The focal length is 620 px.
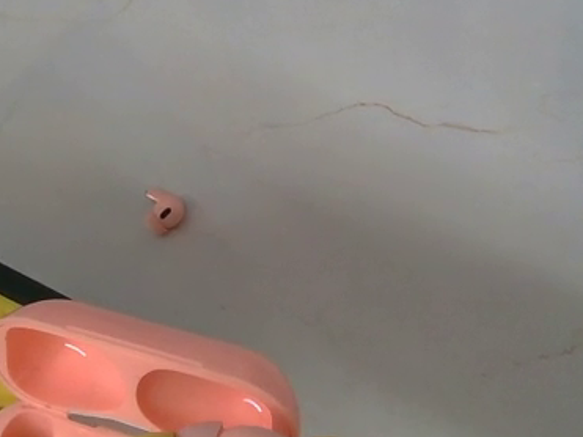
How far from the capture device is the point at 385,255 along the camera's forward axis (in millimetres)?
277

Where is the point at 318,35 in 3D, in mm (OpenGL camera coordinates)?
(15, 107, -369)

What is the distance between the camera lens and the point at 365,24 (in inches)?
14.23

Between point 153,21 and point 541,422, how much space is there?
34.7 centimetres

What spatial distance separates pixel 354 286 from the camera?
10.73 inches

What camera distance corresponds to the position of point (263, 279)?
288 mm

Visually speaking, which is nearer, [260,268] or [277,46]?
[260,268]

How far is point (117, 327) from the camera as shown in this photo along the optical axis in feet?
0.34

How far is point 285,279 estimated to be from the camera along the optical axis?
0.934 feet

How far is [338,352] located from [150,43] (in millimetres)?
262

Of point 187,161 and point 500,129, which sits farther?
point 187,161

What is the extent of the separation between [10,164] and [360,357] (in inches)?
10.69

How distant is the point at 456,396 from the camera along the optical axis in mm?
235

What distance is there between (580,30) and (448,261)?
0.14 metres

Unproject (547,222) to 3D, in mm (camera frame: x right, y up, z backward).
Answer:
(105, -2, -264)

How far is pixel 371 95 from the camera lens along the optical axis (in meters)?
0.33

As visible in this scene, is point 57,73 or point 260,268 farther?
point 57,73
